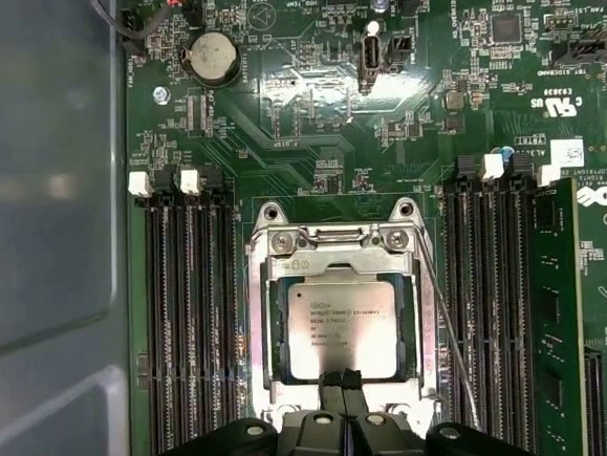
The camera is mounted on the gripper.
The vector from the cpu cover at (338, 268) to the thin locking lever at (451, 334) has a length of 5.4cm.
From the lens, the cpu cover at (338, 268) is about 16.6cm away.
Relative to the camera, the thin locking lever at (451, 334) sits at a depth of 16.8cm.
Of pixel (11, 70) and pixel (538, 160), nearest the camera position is pixel (11, 70).
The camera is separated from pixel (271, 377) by 16.9cm.
